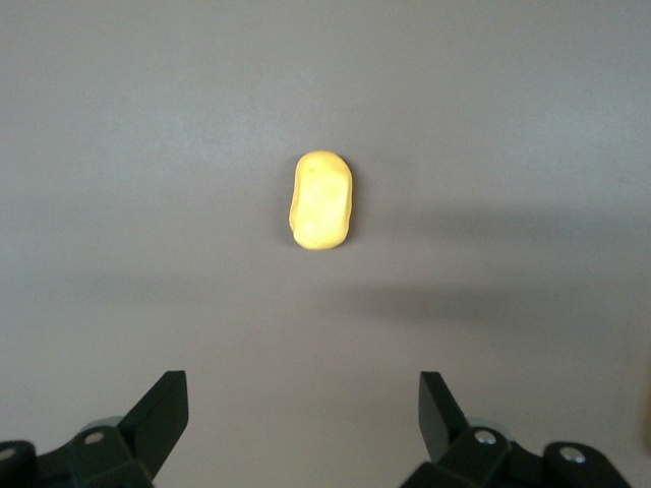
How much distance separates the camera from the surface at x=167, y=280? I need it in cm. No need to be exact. 43 cm
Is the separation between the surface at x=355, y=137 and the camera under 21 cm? no
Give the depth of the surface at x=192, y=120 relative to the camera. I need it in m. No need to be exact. 0.40 m
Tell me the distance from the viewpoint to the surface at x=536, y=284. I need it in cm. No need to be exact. 39 cm
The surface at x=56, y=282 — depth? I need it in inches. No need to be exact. 17 in
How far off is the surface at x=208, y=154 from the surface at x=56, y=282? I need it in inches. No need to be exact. 9 in
